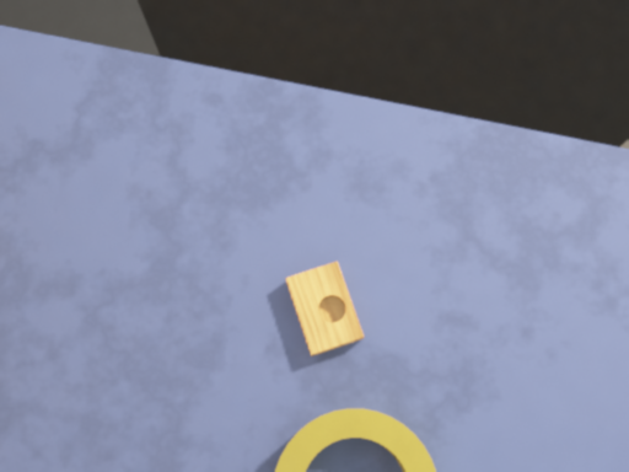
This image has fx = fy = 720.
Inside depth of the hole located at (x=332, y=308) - 1 centimetre
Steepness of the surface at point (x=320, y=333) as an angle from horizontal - 0 degrees
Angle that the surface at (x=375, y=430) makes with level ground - 0 degrees
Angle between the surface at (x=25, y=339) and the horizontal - 0 degrees
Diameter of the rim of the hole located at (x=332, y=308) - 2 centimetres
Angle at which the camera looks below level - 76 degrees
